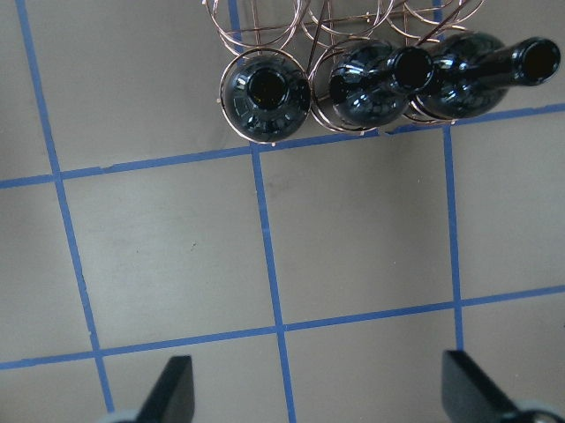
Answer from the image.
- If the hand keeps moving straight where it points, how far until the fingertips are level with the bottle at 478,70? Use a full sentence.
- The approach-axis offset between the TCP and the bottle at 478,70 is 14.9 centimeters.
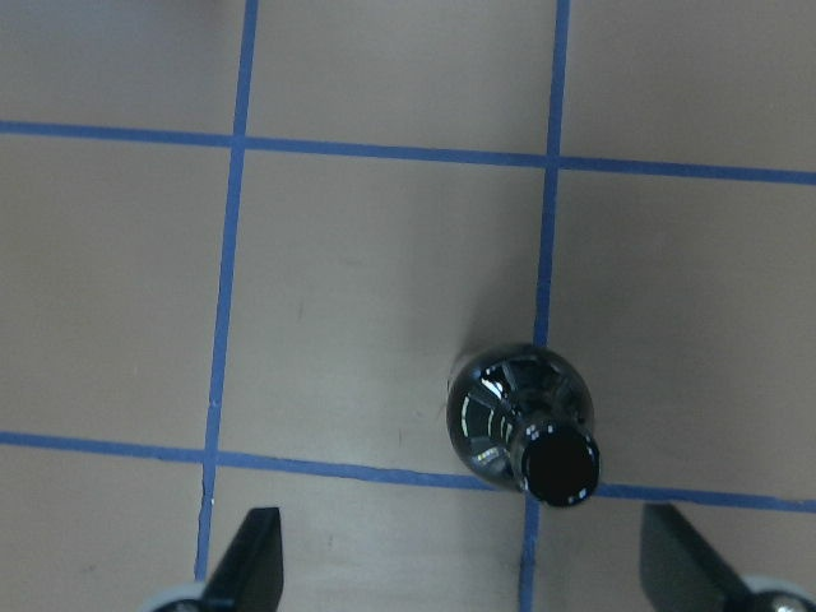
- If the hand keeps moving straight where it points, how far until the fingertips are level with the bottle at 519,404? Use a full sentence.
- The approach-axis offset between the TCP and the bottle at 519,404 is 13.1 centimeters.
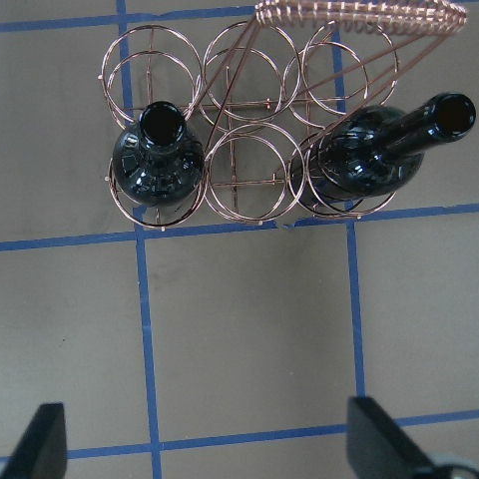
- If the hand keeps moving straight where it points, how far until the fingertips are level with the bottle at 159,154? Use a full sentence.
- The approach-axis offset between the TCP and the bottle at 159,154 is 11.9 centimeters.
